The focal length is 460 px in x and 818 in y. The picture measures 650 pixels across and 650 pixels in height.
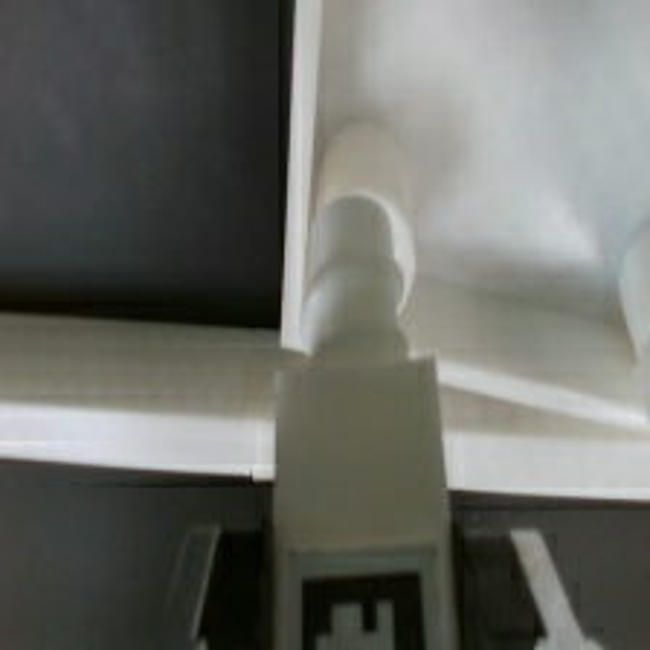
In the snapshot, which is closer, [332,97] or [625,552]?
[332,97]

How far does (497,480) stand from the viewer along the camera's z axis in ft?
0.613

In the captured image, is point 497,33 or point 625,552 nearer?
point 497,33

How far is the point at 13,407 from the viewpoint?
18.6cm

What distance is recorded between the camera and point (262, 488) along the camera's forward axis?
0.248m

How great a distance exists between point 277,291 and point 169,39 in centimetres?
6.9

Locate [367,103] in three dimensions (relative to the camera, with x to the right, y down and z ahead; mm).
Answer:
(13, -42, 156)

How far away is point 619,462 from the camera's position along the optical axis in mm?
180

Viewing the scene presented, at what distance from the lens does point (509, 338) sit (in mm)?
180

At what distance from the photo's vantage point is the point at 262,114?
6.43 inches

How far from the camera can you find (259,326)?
202mm

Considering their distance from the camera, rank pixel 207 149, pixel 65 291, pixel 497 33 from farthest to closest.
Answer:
pixel 65 291
pixel 207 149
pixel 497 33

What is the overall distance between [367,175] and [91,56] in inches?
3.84

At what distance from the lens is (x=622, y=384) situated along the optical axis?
0.165 m

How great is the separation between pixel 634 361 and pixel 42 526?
30.9 centimetres

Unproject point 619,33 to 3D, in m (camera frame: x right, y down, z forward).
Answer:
(0.091, -0.051, 0.144)

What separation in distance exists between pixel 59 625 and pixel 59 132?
0.241 m

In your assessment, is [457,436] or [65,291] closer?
[457,436]

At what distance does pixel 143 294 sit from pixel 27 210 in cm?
4.7

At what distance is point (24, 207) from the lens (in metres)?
0.184

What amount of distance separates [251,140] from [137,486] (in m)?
0.145

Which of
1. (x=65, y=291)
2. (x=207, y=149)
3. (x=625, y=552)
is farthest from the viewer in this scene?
(x=625, y=552)

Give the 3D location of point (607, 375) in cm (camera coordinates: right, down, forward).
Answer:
(10.1, 1.1, 16.7)
